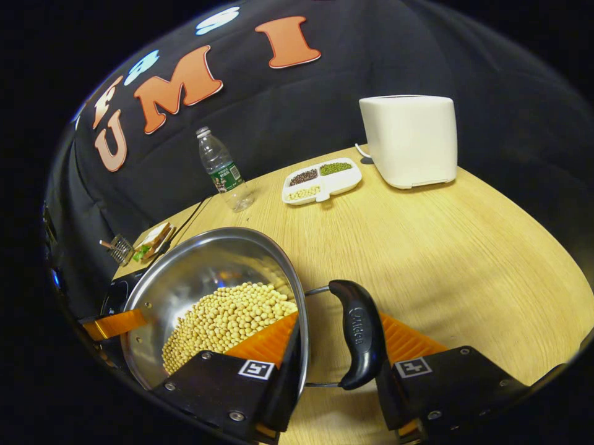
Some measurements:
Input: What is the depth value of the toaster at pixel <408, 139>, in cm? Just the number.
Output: 19.4
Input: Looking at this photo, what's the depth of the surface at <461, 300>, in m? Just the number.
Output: 0.106
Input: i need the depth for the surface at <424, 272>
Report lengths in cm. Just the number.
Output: 14.6
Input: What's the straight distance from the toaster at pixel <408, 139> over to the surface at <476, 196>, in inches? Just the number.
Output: 5.2
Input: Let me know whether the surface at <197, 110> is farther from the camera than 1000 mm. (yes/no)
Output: No.
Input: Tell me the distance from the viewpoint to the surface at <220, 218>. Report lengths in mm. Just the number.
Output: 438
